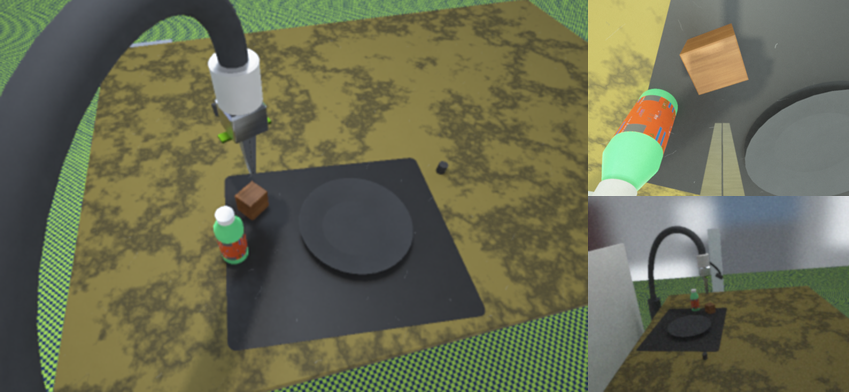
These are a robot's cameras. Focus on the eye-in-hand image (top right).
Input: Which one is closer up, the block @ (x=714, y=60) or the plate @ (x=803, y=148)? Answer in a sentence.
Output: For the block @ (x=714, y=60) versus the plate @ (x=803, y=148), closer to the camera is the block.
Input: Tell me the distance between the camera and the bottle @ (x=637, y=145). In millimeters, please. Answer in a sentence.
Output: Along the camera's viewing axis, the bottle @ (x=637, y=145) is 157 millimetres out.
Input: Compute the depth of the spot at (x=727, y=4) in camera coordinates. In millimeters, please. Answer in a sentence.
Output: The photo places the spot at (x=727, y=4) at a depth of 181 millimetres.
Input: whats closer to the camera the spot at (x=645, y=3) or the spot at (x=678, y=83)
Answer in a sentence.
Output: Of the spot at (x=645, y=3) and the spot at (x=678, y=83), the camera is closer to the spot at (x=645, y=3).
